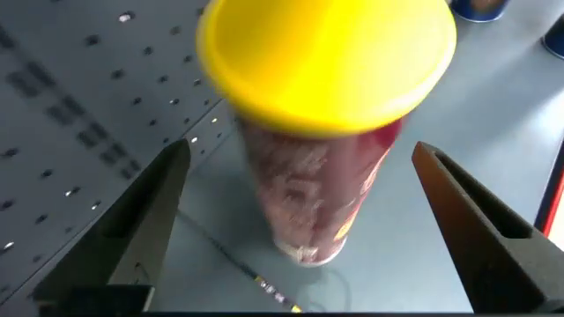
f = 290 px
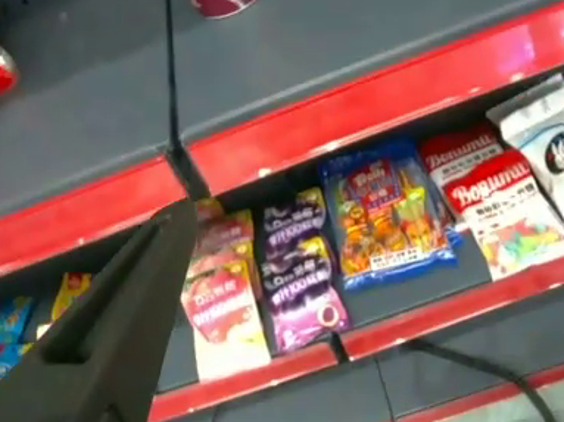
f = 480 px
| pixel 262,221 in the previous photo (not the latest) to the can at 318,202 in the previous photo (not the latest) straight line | 15.6 cm. |
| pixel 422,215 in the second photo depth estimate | 68.9 cm. |
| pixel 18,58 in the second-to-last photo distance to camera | 14.8 cm. |
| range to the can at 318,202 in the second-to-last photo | 12.2 cm. |
